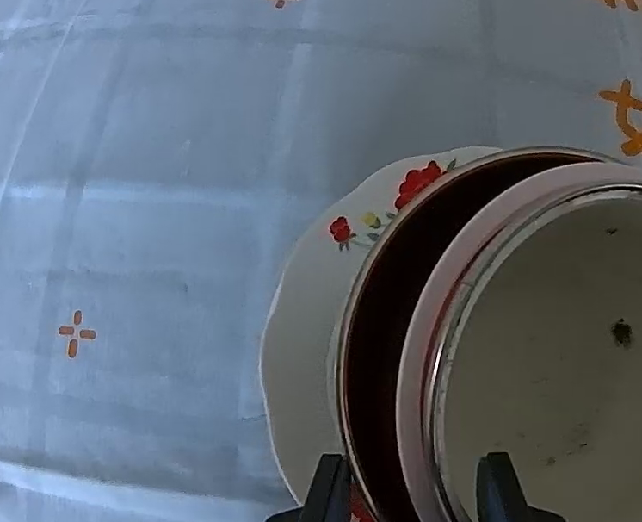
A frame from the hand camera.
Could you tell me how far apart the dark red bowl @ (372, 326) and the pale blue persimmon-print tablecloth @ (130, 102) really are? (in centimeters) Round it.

around 22 centimeters

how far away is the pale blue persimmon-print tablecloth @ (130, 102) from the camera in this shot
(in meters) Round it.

around 0.27 meters

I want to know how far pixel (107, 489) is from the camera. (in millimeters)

around 206 millimeters

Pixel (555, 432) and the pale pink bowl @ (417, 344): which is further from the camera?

pixel (555, 432)

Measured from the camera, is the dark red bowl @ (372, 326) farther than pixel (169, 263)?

no

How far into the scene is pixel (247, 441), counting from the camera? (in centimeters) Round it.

around 21 centimeters

